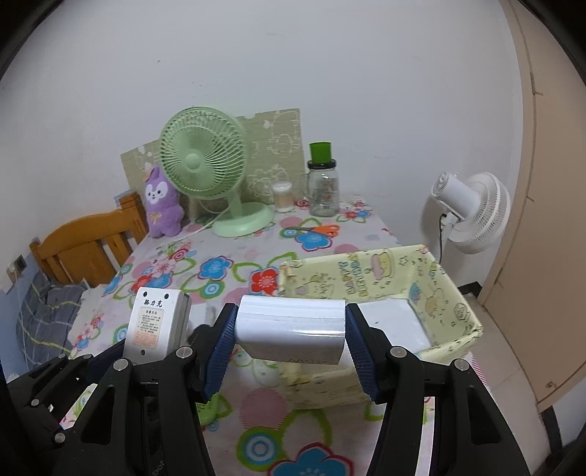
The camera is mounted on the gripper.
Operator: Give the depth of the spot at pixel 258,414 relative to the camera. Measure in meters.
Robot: 0.207m
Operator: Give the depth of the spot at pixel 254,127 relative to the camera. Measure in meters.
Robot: 0.568m
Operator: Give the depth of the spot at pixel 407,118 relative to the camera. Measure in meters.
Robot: 0.557m
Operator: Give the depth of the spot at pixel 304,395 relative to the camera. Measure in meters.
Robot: 0.168m
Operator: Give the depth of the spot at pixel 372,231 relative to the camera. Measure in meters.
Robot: 0.492m
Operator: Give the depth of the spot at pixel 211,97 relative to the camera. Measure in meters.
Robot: 0.499m
